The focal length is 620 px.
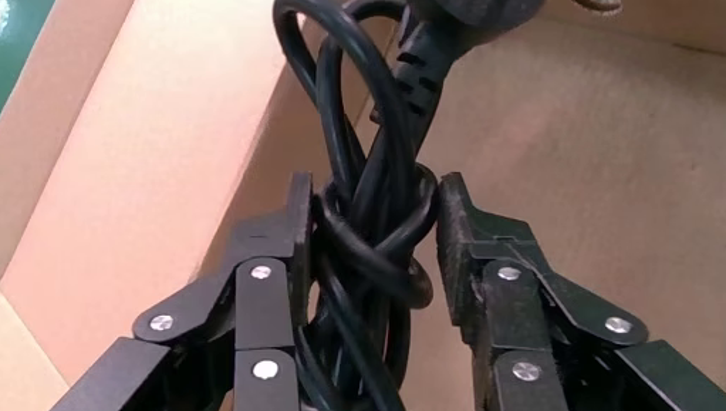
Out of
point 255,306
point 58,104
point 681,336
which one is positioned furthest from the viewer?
point 58,104

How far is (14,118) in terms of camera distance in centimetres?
38.2

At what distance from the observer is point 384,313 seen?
0.15 m

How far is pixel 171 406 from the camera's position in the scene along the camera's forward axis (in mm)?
99

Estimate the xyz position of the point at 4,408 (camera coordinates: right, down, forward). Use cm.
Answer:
(-17.7, 10.1, 30.0)

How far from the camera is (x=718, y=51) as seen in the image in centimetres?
24.7

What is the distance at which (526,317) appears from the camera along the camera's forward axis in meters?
0.11

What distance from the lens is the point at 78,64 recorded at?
0.38 m

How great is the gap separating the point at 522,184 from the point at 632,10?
0.08 metres

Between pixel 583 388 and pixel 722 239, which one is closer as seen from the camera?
pixel 583 388

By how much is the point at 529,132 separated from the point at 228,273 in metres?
0.18

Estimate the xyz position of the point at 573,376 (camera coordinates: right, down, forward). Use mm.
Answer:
(37, 30, 112)

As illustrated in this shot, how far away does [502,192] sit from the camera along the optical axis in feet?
0.88

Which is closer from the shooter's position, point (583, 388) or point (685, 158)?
point (583, 388)

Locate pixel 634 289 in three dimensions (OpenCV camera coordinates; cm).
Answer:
(10.4, 3.2, 24.1)

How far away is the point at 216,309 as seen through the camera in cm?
11.0

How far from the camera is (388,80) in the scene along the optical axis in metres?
0.14

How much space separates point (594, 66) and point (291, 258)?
0.19 meters

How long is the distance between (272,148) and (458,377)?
4.84 inches

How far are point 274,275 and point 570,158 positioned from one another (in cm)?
18.0

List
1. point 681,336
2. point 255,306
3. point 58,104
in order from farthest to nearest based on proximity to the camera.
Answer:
point 58,104
point 681,336
point 255,306

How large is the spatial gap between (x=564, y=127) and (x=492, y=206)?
1.78 inches
